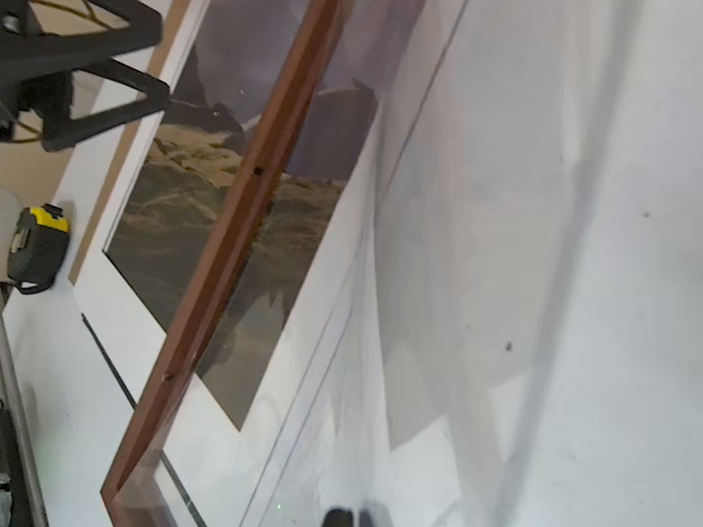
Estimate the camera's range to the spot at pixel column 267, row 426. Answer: approximately 28.9 cm
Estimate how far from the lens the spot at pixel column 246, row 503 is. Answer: approximately 28.6 cm
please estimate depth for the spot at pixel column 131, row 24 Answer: approximately 26.0 cm
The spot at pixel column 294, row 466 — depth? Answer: approximately 26.9 cm
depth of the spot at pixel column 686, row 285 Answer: approximately 17.2 cm
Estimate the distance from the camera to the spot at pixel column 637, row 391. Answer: approximately 17.5 cm
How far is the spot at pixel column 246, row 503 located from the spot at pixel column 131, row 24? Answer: approximately 22.9 cm
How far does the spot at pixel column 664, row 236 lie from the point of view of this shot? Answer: approximately 17.8 cm
